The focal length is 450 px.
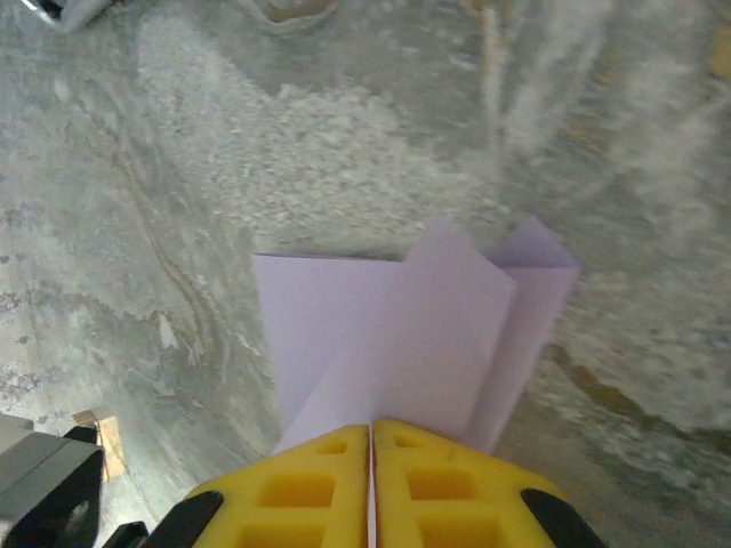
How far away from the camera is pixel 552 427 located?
7.8 centimetres

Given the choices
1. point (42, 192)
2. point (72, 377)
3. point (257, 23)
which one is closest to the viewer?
point (257, 23)

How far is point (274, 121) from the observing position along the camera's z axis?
0.392 feet

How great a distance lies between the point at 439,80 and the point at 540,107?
0.068ft

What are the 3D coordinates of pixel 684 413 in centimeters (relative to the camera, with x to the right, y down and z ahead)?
(4.5, 2.0, 6.2)

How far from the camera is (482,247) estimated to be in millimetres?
81

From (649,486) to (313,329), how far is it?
0.260 ft

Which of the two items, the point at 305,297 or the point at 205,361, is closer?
the point at 305,297

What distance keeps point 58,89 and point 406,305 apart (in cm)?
30.0

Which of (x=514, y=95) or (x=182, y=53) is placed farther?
(x=182, y=53)

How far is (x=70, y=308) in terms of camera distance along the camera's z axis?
1.263 ft

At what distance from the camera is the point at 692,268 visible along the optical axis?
5.9 cm

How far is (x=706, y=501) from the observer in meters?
0.06

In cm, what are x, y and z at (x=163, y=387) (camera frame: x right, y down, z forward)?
(-10.6, 5.9, 23.2)

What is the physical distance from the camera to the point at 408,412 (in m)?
0.10

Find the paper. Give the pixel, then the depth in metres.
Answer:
(400,331), 0.093 metres

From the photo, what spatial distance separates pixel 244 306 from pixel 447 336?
0.09 meters

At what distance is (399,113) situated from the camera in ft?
0.29
